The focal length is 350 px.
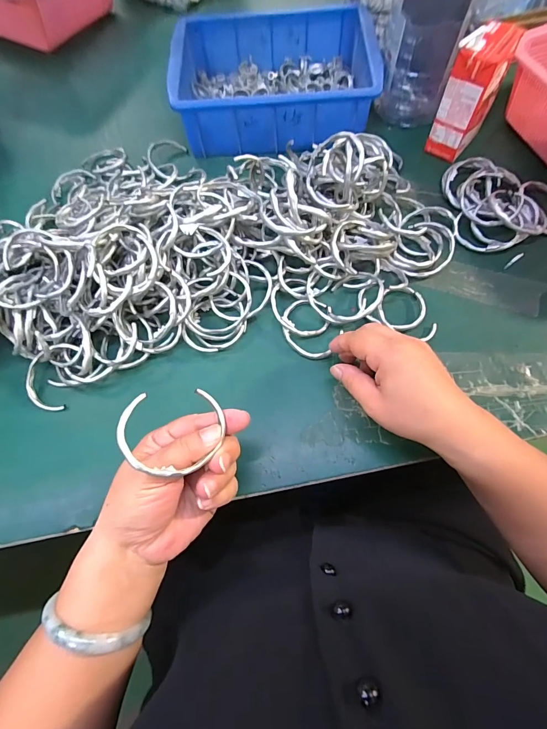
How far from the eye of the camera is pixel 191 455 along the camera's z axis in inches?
9.06

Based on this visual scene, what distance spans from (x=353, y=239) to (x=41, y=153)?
44.2cm

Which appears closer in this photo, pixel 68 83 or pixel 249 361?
pixel 249 361

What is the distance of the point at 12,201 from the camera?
0.437 m

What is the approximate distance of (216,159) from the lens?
0.460 metres

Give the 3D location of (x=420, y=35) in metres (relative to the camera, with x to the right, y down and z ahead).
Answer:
(0.170, -0.381, 0.407)

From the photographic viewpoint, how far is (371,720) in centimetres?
14.5

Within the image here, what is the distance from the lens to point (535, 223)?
0.374 metres

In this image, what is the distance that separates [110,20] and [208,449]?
0.781 m

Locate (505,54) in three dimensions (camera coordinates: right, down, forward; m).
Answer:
(0.227, -0.303, 0.345)

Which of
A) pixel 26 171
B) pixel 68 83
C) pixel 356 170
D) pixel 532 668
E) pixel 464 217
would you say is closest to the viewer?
pixel 532 668

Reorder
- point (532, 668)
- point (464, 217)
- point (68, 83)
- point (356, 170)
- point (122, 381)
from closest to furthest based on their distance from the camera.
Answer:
point (532, 668)
point (356, 170)
point (122, 381)
point (464, 217)
point (68, 83)

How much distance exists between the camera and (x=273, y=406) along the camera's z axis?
1.099 feet

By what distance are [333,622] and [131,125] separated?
60.3 cm

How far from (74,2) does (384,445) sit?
0.751 metres

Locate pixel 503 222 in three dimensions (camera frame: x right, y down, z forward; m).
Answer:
(0.240, -0.148, 0.368)

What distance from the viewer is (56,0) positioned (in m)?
0.496

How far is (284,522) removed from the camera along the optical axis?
358 millimetres

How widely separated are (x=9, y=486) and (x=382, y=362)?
1.111 ft

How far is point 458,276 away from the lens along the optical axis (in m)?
0.375

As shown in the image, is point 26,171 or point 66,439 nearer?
point 66,439

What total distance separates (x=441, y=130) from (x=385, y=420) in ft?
1.191

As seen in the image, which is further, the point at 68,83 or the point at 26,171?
the point at 68,83
